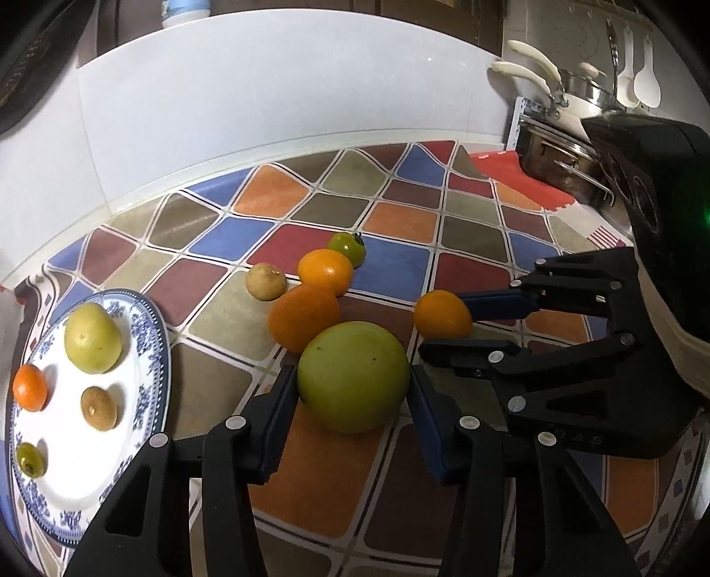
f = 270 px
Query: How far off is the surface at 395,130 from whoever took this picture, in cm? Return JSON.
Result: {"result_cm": 35.6}
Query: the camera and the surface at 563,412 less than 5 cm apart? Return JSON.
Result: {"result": false}
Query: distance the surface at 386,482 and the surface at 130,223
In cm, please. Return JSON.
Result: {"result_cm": 34.0}
